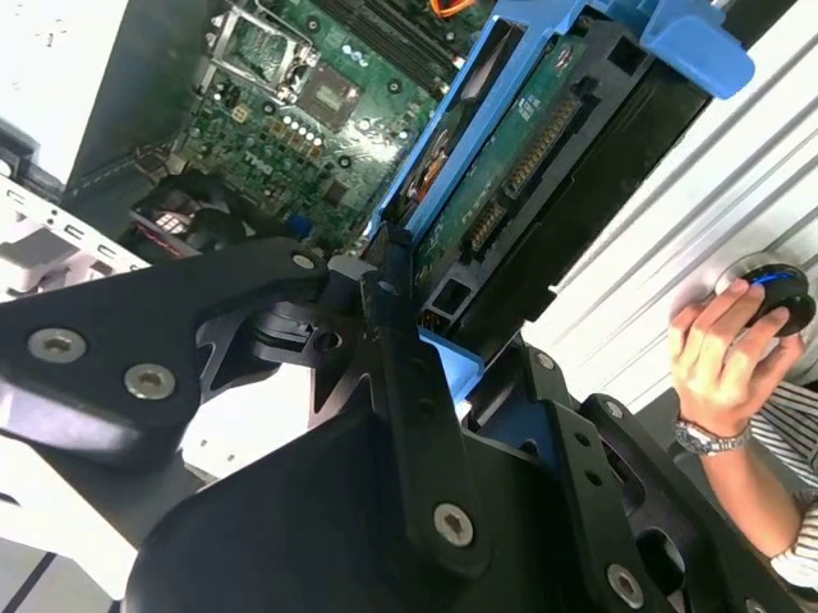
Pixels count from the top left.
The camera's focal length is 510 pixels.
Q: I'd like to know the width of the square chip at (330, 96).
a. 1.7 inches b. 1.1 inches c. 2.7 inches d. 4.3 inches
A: a.
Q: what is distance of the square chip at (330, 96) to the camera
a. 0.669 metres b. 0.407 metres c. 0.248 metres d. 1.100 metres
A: b.
